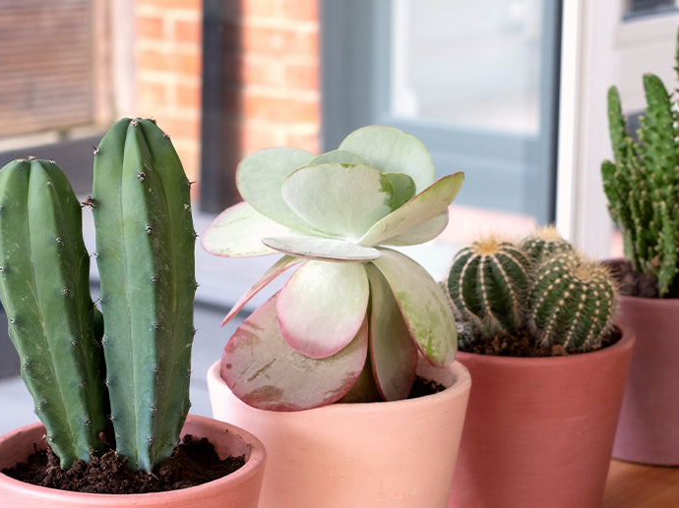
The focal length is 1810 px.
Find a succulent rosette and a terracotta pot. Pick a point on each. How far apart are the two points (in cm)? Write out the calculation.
Succulent rosette: pixel (338, 271), depth: about 74.7 cm
Terracotta pot: pixel (350, 496), depth: about 75.3 cm
Gap in the image plane: about 9.4 cm
Depth gap = 75.3 - 74.7 = 0.6 cm
Straight-line distance = sqrt(gap in the image plane^2 + depth gap^2) = sqrt(9.4^2 + 0.6^2) = 9.4 cm
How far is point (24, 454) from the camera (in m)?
0.72
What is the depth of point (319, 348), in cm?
74.0
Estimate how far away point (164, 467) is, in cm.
70.3
